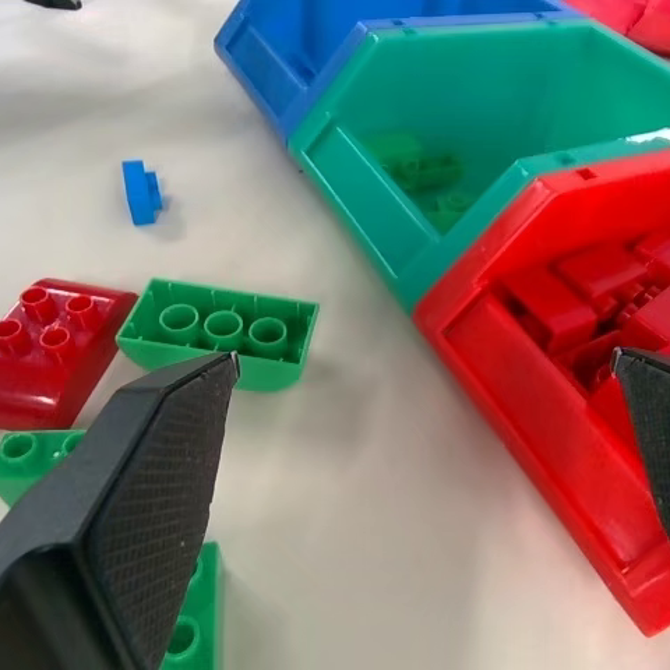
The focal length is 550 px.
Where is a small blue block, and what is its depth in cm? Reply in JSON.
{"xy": [141, 184], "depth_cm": 24.9}
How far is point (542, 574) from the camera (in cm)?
16.9
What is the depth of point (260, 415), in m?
0.200
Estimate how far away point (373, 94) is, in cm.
24.3
